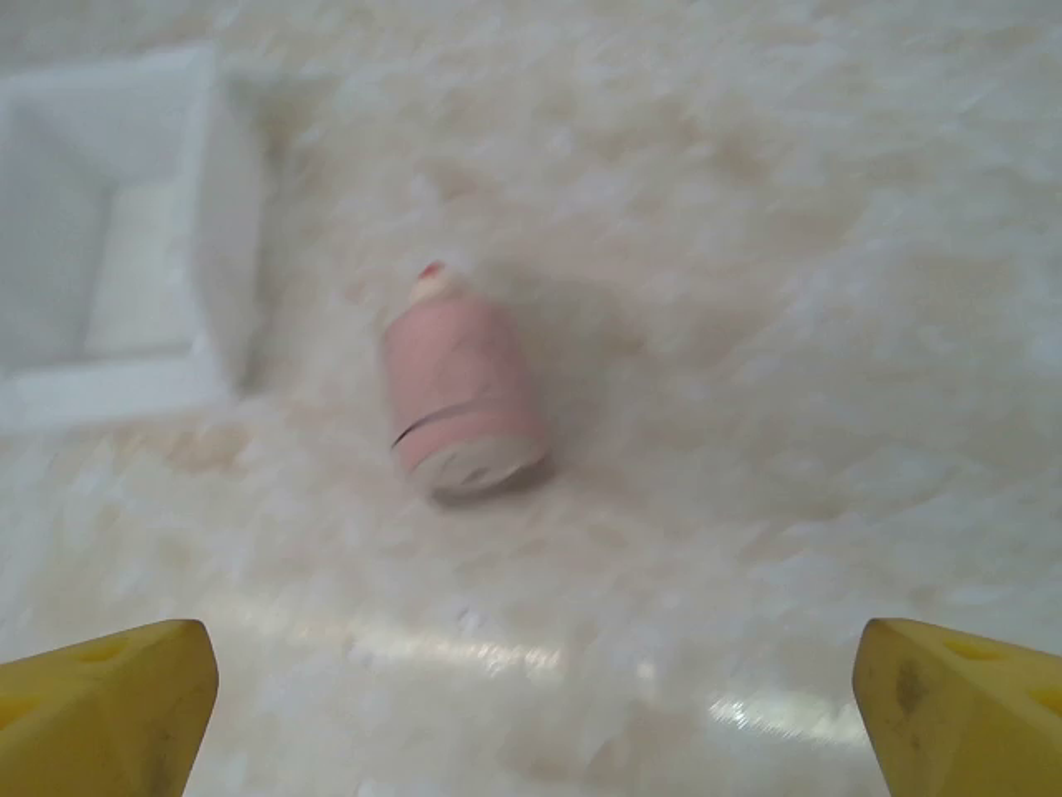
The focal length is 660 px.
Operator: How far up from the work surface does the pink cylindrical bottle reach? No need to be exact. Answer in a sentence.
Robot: It stands 0.09 m high.
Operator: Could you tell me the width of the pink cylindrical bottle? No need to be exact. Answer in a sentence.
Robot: I'd put it at 0.05 m.
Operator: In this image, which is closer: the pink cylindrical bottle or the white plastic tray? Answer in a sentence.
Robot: The nearer one is the pink cylindrical bottle.
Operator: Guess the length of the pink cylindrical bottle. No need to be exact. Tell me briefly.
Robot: 0.09 m end to end.
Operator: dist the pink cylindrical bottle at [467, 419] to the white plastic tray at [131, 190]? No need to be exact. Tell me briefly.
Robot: approx 0.31 m
